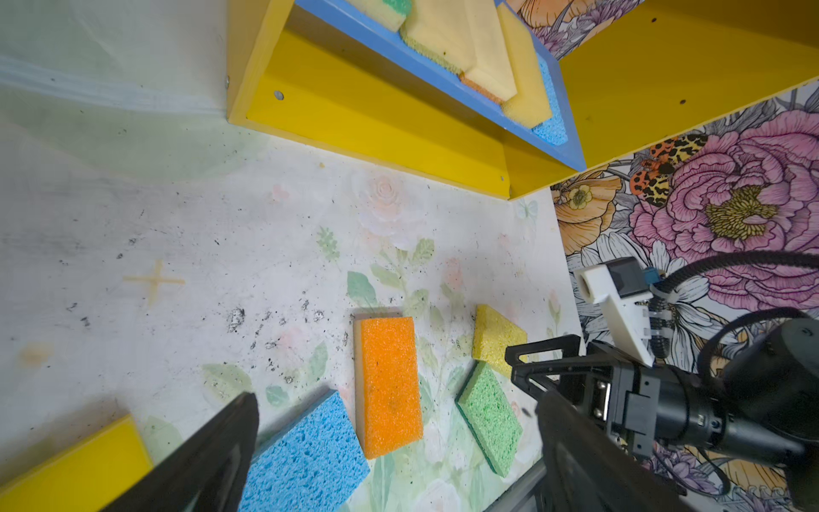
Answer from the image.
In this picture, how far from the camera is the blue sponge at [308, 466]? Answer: 0.23 m
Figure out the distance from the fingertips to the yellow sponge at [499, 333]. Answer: 0.38 m
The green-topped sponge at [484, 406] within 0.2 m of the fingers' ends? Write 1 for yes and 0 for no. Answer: 0
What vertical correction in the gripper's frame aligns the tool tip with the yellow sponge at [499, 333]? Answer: down: 0.22 m
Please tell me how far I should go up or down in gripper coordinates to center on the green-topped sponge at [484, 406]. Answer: down: 0.25 m
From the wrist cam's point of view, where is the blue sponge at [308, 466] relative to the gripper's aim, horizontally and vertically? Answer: left: 0.07 m, then down: 0.16 m
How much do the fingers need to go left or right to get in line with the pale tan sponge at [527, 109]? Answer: right: 0.14 m
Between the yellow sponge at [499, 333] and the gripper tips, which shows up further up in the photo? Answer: the yellow sponge at [499, 333]
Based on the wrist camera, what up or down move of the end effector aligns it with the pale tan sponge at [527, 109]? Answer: up: 0.07 m
